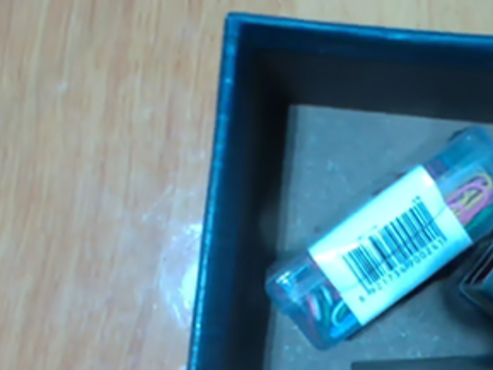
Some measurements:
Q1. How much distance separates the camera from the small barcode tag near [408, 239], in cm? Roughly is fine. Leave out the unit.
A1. 19

